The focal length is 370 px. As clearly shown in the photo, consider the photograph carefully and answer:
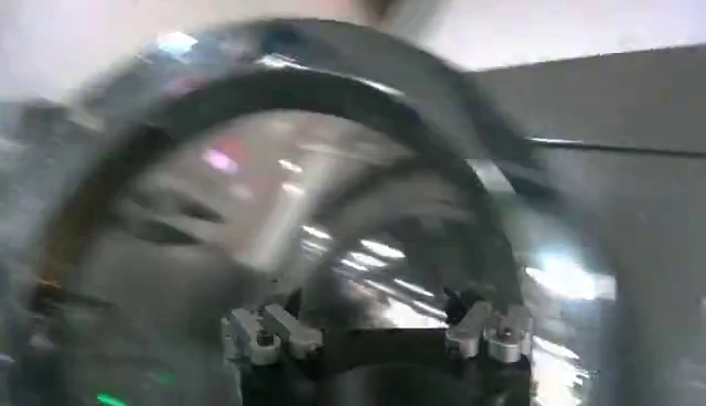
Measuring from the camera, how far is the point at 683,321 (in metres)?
0.30

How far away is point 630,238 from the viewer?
344 mm

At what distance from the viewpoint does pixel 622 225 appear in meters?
0.35
